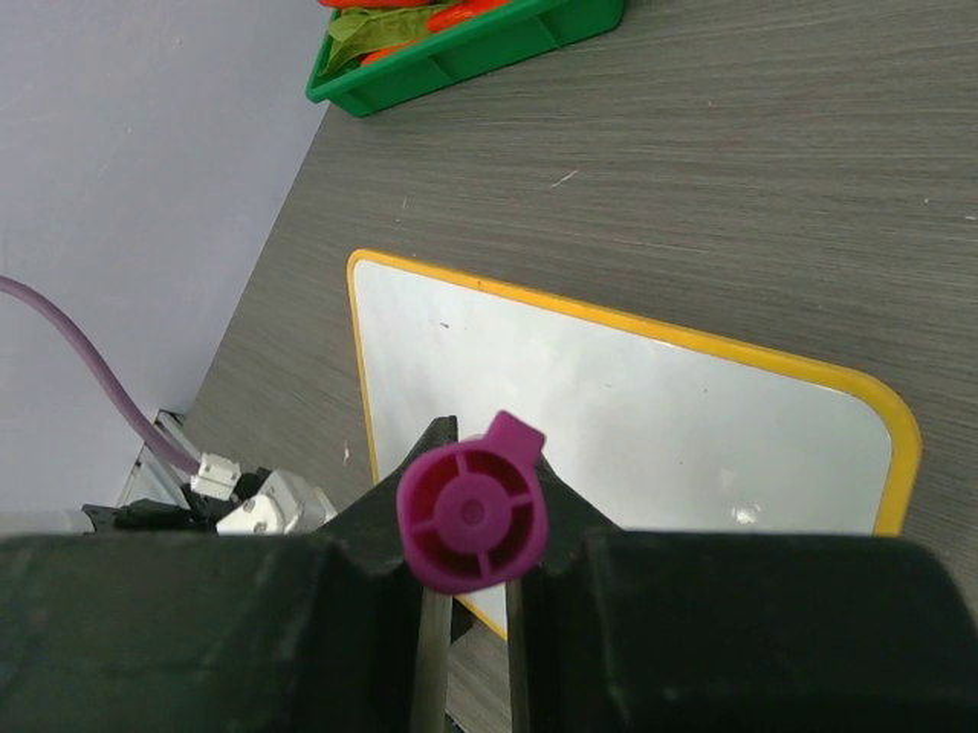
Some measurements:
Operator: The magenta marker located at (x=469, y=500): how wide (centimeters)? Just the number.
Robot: 1.6
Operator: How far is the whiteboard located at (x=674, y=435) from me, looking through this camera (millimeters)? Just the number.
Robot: 200
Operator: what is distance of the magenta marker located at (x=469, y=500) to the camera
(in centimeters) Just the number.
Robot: 6.8
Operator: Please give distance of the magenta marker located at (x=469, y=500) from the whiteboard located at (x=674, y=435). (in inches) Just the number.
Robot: 5.8
